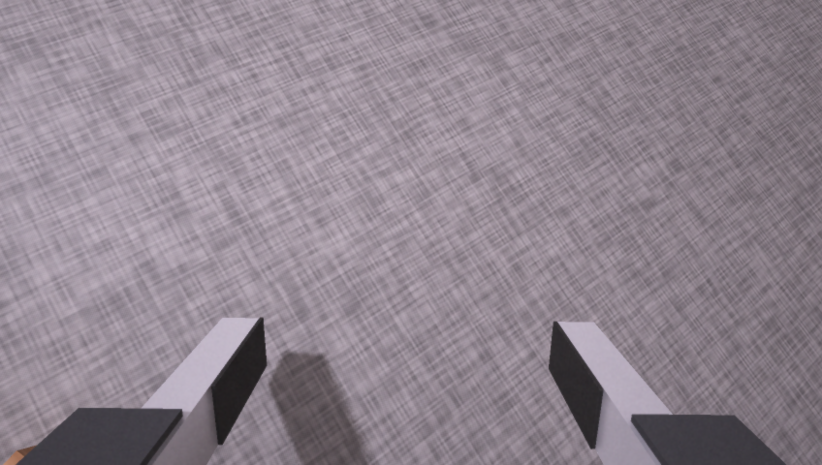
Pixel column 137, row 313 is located 0.09 metres from the end effector's fingertips.
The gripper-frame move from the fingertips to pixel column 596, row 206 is 0.08 metres right, 0.03 metres up and 0.08 metres forward.
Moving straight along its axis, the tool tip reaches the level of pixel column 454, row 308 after 0.04 metres.
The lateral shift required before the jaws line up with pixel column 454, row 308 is 0.02 metres right.
